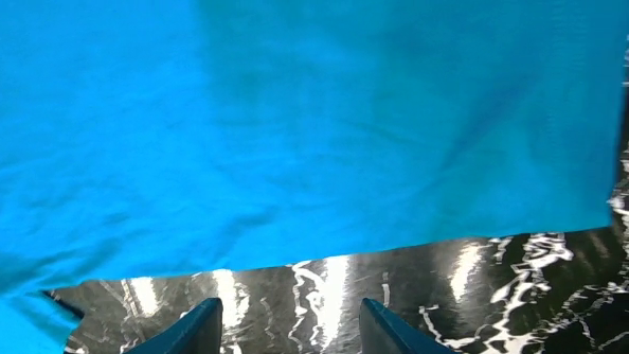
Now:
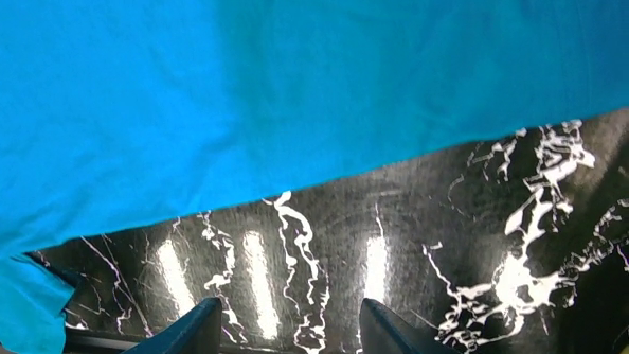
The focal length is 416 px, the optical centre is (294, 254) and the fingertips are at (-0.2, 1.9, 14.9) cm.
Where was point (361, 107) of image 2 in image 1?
[385, 204]
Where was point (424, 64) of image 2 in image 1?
[444, 178]
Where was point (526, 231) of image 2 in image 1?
[509, 302]
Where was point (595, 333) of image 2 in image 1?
out of view
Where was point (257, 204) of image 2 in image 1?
[278, 267]
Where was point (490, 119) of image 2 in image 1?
[494, 223]
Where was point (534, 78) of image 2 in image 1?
[532, 199]
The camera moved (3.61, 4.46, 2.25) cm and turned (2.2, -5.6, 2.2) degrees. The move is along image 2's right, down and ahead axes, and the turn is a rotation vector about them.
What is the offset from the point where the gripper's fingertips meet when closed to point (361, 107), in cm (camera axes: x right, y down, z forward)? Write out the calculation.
In image 1: (385, 204)
Lens distortion: small
Without the rotation = (385, 204) rotated by (-2.2, 5.6, -2.2) degrees = (426, 215)
Shift in y = 215 - 107 = 108 px
Pixels from centre = 215 - 254 = -39 px
Depth = (focal length × move down - pixels from centre × move ahead) / shift = (416 × 4.46 - (-39) × 2.25) / 108 = (1855.36 - (-87.75)) / 108 = 1943.11 / 108 = 18.0 cm
Right of the camera = (x - centre x) × depth / focal length = (361 - 294) × 18.0 / 416 = 2.9 cm
Down from the camera = (y - centre y) × depth / focal length = (107 - 254) × 18.0 / 416 = -6.4 cm
From the fingertips = (right, down, depth) - fingertips = (2.9, -6.4, 18.0) - (-0.2, 1.9, 14.9) = (3.1, -8.3, 3.1) cm
If I closed now, would that point be between the fingertips? no
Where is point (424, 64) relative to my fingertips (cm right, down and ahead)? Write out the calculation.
In image 1: (444, 178)
Lens distortion: small
Without the rotation = (444, 178) rotated by (-2.2, 5.6, -2.2) degrees = (488, 185)
Shift in y = 185 - 64 = 121 px
Pixels from centre = 185 - 254 = -69 px
Depth = (focal length × move down - pixels from centre × move ahead) / shift = (416 × 4.46 - (-69) × 2.25) / 121 = (1855.36 - (-155.25)) / 121 = 2010.61 / 121 = 16.6 cm
Right of the camera = (x - centre x) × depth / focal length = (424 - 294) × 16.6 / 416 = 5.2 cm
Down from the camera = (y - centre y) × depth / focal length = (64 - 254) × 16.6 / 416 = -7.6 cm
From the fingertips = (right, down, depth) - fingertips = (5.2, -7.6, 16.6) - (-0.2, 1.9, 14.9) = (5.4, -9.5, 1.7) cm
If I closed now, would that point be between the fingertips? no
